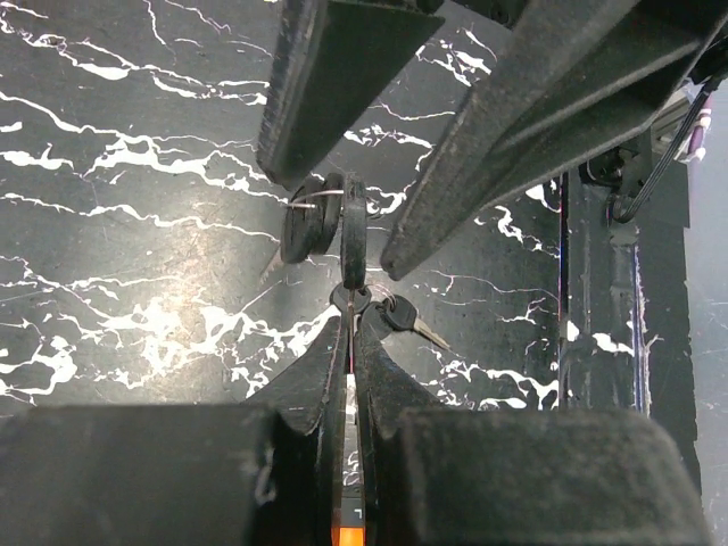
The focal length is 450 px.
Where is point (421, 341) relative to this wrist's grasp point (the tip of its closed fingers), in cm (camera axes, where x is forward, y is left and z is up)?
(14.7, -4.5, -2.5)

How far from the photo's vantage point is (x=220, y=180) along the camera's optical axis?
282 mm

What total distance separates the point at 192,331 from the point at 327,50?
19.6 centimetres

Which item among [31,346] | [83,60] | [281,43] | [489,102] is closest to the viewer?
[489,102]

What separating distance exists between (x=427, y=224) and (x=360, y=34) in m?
0.053

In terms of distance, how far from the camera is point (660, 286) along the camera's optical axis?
36.3 centimetres

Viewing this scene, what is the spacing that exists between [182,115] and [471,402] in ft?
0.872

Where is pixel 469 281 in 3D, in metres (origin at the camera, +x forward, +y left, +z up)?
(0.316, -0.080, -0.004)

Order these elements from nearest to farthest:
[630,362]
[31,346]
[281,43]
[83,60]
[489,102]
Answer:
[489,102]
[281,43]
[31,346]
[83,60]
[630,362]

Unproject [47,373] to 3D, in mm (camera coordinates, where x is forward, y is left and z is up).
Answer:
(233, 163, -52)

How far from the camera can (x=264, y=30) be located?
315 mm

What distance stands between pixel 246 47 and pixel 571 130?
266 mm

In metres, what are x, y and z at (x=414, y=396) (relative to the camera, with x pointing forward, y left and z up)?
(0.084, -0.011, -0.023)

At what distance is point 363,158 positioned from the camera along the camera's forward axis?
31.4 centimetres

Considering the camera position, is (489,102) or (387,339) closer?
(489,102)

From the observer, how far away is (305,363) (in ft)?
0.342

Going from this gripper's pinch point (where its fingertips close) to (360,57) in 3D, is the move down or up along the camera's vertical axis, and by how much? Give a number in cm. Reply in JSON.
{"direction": "up", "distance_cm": 7.5}

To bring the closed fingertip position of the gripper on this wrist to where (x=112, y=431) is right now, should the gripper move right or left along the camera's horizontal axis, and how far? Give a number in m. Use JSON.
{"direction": "left", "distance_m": 0.016}

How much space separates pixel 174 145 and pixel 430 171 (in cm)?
23.6

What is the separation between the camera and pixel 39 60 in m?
0.267

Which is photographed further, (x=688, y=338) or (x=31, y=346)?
(x=688, y=338)

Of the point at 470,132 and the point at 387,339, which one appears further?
the point at 387,339

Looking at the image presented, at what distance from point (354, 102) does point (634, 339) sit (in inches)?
12.84

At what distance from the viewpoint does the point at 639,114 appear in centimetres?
11.1

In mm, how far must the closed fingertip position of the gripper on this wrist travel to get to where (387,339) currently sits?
144

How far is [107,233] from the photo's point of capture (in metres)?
0.257

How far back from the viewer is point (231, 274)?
271mm
